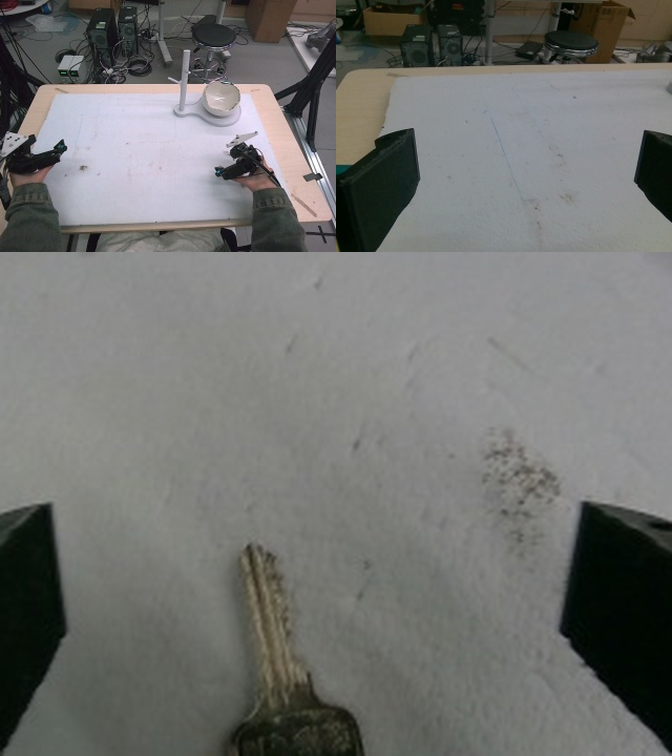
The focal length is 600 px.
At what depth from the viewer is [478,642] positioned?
0.126 m

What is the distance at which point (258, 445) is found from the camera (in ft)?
0.430

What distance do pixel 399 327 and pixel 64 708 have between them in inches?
4.41

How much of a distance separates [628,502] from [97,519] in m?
0.116

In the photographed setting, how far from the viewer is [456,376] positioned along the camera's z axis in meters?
0.144

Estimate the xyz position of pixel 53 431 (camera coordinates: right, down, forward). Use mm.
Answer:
(-62, -16, 124)

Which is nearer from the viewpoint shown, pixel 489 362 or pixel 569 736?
pixel 569 736

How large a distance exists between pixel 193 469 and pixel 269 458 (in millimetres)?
17

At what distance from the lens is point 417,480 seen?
13.5 cm

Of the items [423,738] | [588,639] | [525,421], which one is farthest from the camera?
[525,421]

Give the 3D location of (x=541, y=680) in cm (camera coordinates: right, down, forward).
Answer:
(4.1, 3.6, 12.6)

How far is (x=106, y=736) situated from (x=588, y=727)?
3.72 inches

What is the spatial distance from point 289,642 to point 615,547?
60mm

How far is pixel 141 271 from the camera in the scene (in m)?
0.139

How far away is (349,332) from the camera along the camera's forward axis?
0.470 feet

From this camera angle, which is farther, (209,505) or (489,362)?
(489,362)

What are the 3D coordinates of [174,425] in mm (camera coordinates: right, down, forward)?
(-36, -17, 129)

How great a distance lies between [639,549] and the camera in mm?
88

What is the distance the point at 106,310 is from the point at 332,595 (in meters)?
0.084

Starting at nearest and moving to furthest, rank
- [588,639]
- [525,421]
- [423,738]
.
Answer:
[588,639], [423,738], [525,421]

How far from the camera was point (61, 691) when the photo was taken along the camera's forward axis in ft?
0.358

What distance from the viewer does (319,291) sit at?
14.5 centimetres

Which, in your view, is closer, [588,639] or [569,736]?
[588,639]
